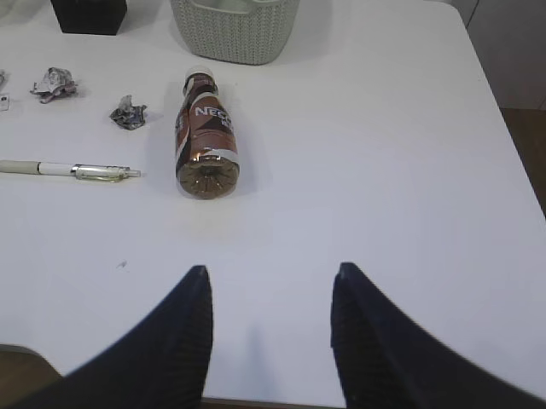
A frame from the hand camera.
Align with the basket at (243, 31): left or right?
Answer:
left
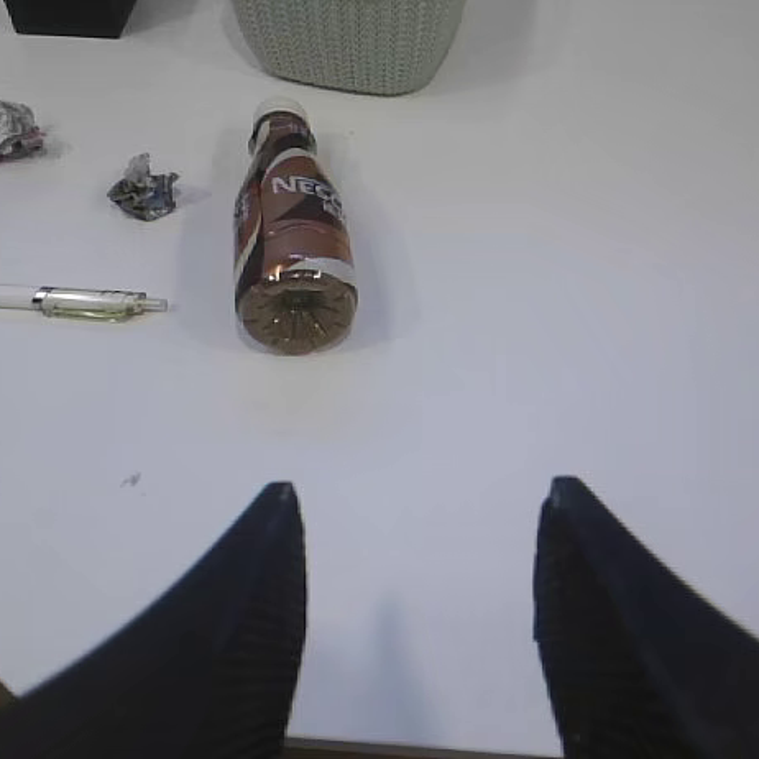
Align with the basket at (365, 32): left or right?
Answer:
left
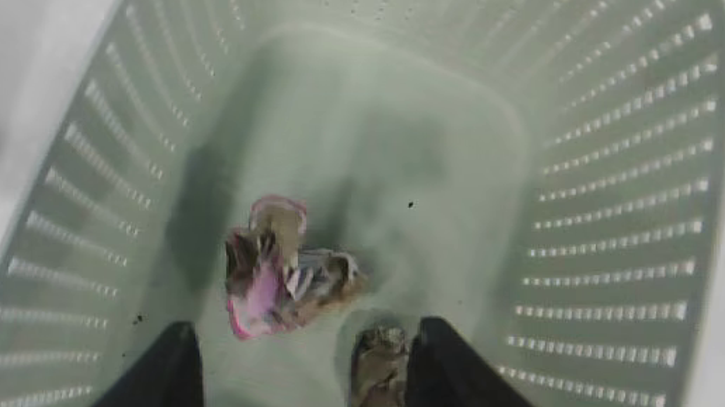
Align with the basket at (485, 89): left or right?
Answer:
right
